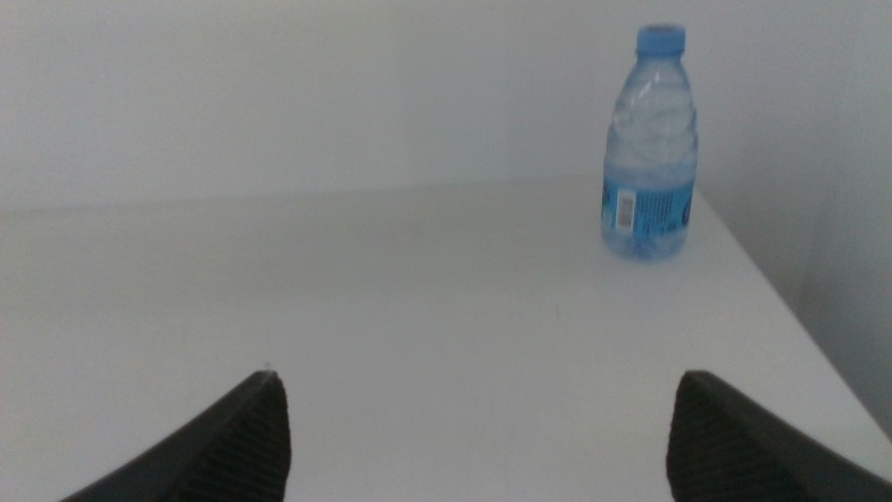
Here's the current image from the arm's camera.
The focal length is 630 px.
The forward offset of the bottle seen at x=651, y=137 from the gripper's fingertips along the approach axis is 33.7 centimetres.
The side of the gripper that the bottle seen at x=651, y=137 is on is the right.
